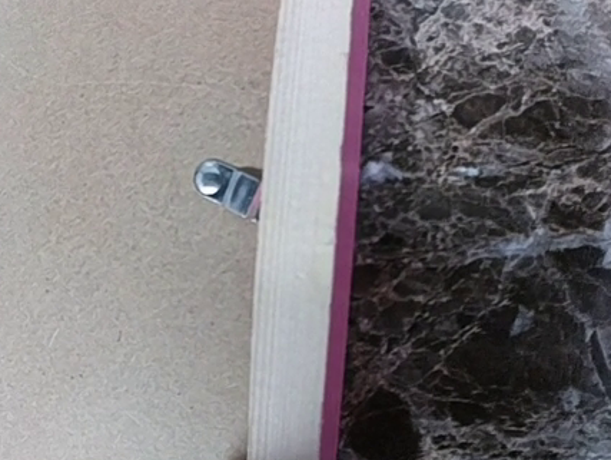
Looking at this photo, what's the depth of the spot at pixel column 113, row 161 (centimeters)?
The depth is 10.5cm.
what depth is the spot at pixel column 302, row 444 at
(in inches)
Depth: 3.3in.
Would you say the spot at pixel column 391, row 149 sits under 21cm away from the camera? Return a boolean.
True
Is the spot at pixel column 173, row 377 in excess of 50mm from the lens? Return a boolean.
True
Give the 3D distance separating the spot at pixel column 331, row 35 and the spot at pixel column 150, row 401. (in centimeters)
Roughly 8.4cm in a straight line.
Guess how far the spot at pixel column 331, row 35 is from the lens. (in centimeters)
8.6cm from the camera.
